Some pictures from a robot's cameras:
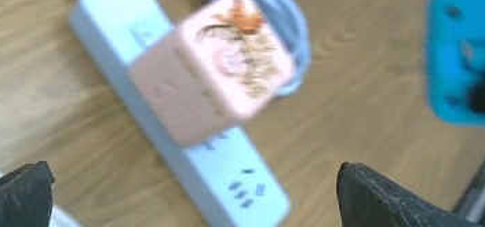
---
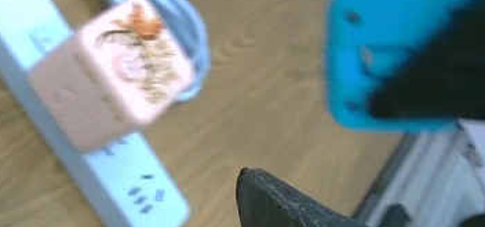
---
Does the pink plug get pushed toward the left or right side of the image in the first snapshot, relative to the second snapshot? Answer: Right
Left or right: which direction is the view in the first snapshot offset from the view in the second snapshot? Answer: Left
